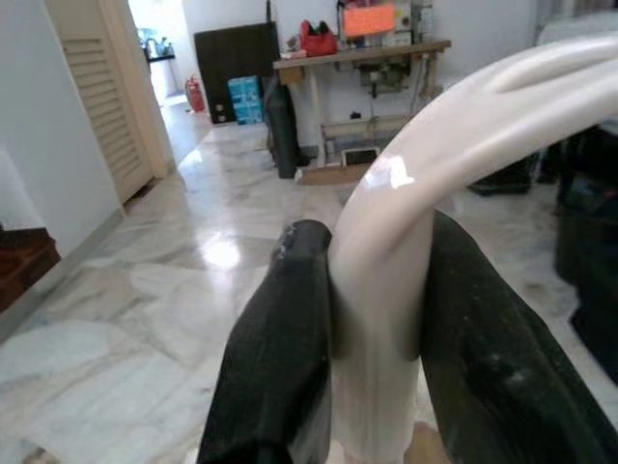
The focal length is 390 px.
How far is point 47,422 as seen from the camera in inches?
39.65

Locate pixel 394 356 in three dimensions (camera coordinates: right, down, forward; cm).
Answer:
(1.7, 2.7, 7.9)

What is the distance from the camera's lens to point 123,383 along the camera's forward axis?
1.09 metres

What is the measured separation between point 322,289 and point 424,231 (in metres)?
0.02

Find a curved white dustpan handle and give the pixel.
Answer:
(415, 193)

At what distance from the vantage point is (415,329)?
0.08m

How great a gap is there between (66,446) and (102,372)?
21.7 cm

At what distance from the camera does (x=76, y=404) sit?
3.422 feet

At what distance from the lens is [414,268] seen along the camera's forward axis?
6.7cm

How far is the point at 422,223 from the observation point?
0.06 m

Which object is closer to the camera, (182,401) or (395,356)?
(395,356)

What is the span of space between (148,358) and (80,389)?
0.19m

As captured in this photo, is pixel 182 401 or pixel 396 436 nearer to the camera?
pixel 396 436

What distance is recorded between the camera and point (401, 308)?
71 mm

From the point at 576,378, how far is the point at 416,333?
0.03m

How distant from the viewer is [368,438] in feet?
0.32

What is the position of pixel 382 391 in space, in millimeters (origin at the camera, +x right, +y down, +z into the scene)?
(16, 37, 87)

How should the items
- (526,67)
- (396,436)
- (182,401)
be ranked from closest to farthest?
(526,67), (396,436), (182,401)
